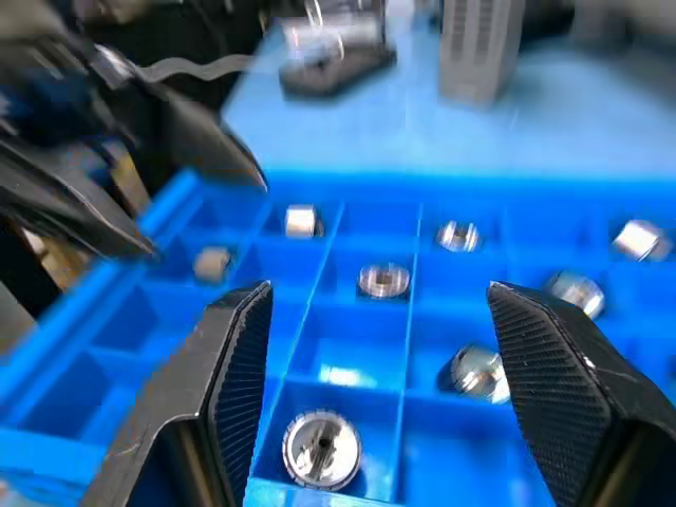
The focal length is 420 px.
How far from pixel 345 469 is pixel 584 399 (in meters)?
0.12

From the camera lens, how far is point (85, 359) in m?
0.20

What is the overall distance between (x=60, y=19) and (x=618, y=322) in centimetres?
28.1

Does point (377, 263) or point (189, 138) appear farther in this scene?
point (377, 263)

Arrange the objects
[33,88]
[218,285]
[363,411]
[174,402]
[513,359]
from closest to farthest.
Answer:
[174,402]
[513,359]
[33,88]
[363,411]
[218,285]

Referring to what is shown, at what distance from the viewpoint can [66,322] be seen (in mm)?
197

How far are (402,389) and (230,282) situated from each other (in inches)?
4.53

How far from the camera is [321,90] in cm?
50.6

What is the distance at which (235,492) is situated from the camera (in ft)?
0.22

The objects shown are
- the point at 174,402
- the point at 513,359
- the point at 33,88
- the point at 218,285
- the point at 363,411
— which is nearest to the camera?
the point at 174,402

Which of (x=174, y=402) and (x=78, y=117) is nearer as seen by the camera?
(x=174, y=402)

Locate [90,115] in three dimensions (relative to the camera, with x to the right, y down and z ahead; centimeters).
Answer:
(-9.3, -5.4, 15.6)

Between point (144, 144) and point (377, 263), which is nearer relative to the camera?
point (144, 144)

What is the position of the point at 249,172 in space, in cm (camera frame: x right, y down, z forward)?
(-3.4, -3.4, 16.7)

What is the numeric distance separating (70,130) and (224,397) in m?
0.14

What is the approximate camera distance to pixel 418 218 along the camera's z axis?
264 millimetres

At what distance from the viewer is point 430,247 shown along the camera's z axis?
26.4 cm

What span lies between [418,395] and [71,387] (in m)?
0.16

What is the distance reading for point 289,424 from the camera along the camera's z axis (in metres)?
0.19

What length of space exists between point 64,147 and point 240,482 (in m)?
0.15

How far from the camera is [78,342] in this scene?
19.9 cm

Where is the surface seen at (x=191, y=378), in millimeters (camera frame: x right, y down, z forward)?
(-22, 19, 66)

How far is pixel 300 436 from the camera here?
0.578 feet
